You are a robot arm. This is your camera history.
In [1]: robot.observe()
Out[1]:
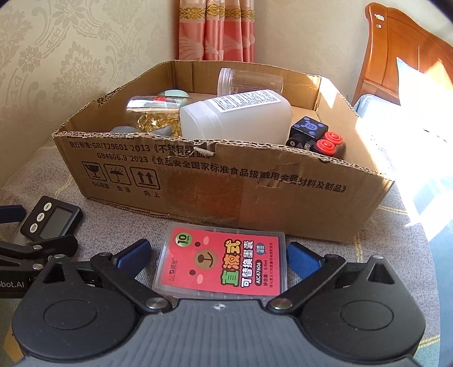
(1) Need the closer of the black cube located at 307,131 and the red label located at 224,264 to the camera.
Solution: the red label
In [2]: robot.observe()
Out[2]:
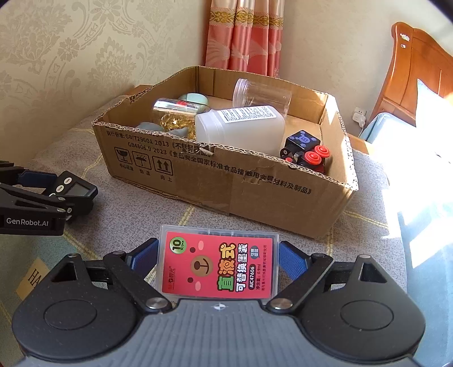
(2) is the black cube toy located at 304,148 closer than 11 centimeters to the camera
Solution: no
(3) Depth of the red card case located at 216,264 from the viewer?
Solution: about 13 centimeters
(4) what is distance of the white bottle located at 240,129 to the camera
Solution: about 18 centimeters
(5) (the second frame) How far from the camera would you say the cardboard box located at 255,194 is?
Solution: about 17 centimeters
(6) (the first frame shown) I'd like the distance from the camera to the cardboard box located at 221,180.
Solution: about 13 centimeters
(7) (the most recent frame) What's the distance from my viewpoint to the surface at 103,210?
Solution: about 21 centimeters
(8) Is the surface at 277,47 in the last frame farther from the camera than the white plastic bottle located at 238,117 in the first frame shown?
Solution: yes
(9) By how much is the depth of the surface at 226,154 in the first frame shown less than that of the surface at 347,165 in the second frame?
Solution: 5 centimeters
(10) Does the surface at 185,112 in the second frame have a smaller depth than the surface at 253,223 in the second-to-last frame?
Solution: no
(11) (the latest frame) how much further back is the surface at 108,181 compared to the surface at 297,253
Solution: about 12 centimeters
